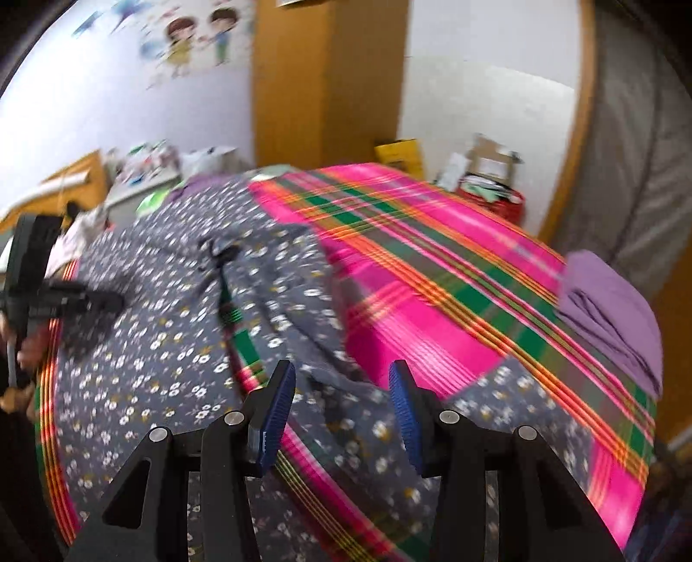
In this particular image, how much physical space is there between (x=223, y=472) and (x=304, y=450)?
11.3 centimetres

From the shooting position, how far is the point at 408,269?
304 millimetres

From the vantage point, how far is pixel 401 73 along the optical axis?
3.554ft

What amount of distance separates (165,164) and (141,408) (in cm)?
155.4

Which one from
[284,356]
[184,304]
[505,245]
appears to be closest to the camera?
[284,356]

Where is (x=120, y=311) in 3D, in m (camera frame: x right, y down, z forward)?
(-0.256, 0.012, 0.231)

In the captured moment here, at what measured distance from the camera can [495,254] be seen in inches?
13.77

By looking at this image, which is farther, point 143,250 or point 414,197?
point 414,197

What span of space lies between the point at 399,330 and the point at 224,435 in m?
0.192

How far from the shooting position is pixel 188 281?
9.95 inches

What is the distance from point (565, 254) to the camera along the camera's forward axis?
3.689 ft

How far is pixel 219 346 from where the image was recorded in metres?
0.188

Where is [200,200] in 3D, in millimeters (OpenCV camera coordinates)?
(-255, -178, 408)

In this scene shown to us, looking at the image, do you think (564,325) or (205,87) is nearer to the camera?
(564,325)

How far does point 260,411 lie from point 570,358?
1.009 ft

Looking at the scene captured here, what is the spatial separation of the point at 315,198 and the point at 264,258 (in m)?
0.223

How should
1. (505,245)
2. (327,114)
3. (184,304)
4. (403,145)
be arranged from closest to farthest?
(184,304) → (505,245) → (327,114) → (403,145)

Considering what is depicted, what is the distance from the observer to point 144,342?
0.199m

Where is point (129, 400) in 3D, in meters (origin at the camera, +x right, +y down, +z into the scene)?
(-0.175, 0.082, 0.158)

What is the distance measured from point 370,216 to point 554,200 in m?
1.084

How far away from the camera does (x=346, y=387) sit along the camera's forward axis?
17.4 centimetres

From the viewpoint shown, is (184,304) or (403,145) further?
(403,145)

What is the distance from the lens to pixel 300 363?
0.188 metres
